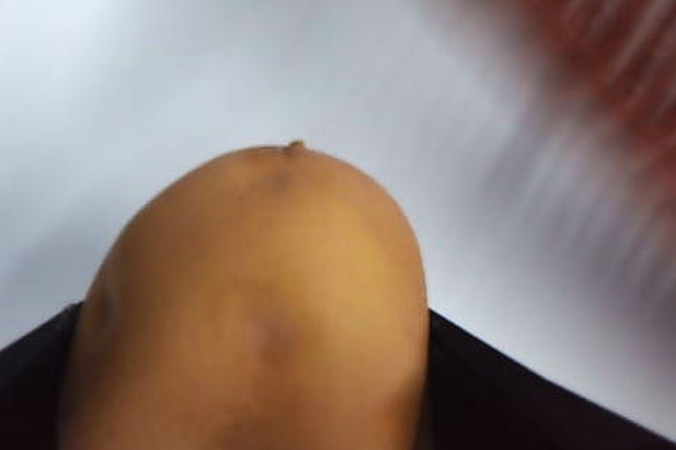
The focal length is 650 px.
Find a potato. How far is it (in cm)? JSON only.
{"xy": [245, 379], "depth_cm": 8.9}
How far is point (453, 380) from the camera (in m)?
0.105
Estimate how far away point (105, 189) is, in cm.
28.0
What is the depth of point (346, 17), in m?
0.283
